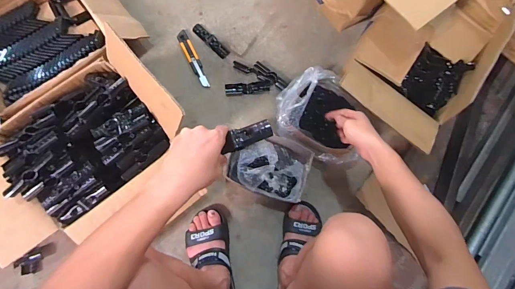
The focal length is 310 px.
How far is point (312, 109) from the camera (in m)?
0.783
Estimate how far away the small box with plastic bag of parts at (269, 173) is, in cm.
83.7
